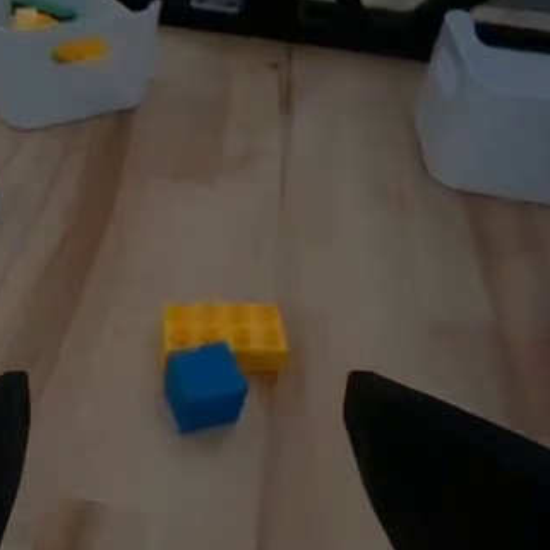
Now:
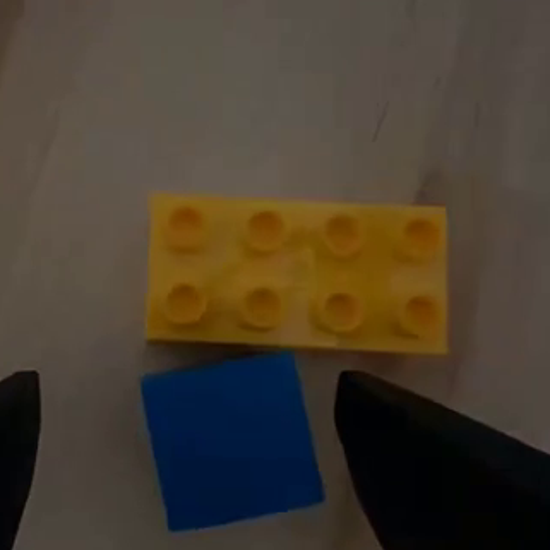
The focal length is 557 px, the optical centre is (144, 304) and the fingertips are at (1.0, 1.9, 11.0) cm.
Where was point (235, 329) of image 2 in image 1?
[203, 343]
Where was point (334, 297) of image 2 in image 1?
[239, 329]
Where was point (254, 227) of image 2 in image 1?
[204, 311]
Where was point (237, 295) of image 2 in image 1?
[202, 331]
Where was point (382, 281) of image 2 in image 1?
[257, 325]
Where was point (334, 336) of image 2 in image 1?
[242, 344]
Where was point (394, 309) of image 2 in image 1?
[263, 333]
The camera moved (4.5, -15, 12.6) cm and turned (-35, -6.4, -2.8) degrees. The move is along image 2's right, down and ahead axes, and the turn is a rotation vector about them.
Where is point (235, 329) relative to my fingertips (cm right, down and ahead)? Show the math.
Match in image 1: (203, 343)
Lens distortion: small
With the camera's turn undone = (203, 343) rotated by (35, 6.4, 2.8) degrees = (291, -28)
Parallax in y = -28 − 329 = -357 px
Pixels from centre = -28 − 304 = -332 px
Depth = (focal length × move down − pixels from centre × move ahead) / parallax = (557 × (-15) − (-332) × 12.6) / (-357) = (-8355 − (-4183.2)) / (-357) = -4171.8 / (-357) = 11.7 cm
Right of the camera = (x − centre x) × depth / focal length = (235 − 144) × 11.7 / 557 = 1.9 cm
Down from the camera = (y − centre y) × depth / focal length = (329 − 304) × 11.7 / 557 = 0.5 cm
Offset = (right, down, depth) − fingertips = (1.9, 0.5, 11.7) − (1.0, 1.9, 11.0) = (0.9, -1.4, 0.7) cm
Would the fingertips close on that exact spot? maybe
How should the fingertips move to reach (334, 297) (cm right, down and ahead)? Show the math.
Match in image 1: (239, 329)
Lens distortion: small
With the camera's turn undone = (239, 329) rotated by (35, 6.4, 2.8) degrees = (339, -47)
Parallax in y = -47 − 297 = -344 px
Pixels from centre = -47 − 304 = -351 px
Depth = (focal length × move down − pixels from centre × move ahead) / parallax = (557 × (-15) − (-351) × 12.6) / (-344) = (-8355 − (-4422.6)) / (-344) = -3932.4 / (-344) = 11.4 cm
Right of the camera = (x − centre x) × depth / focal length = (334 − 144) × 11.4 / 557 = 3.9 cm
Down from the camera = (y − centre y) × depth / focal length = (297 − 304) × 11.4 / 557 = -0.1 cm
Offset = (right, down, depth) − fingertips = (3.9, -0.1, 11.4) − (1.0, 1.9, 11.0) = (2.9, -2.0, 0.4) cm
Would the fingertips close on that exact spot? maybe
